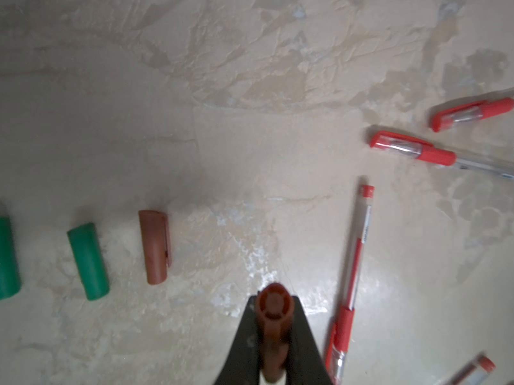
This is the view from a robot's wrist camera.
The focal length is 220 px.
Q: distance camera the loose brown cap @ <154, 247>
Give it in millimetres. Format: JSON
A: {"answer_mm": 129}
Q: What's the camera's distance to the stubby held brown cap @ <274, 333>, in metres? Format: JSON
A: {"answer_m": 0.070}
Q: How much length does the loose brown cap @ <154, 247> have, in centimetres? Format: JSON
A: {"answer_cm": 4.3}
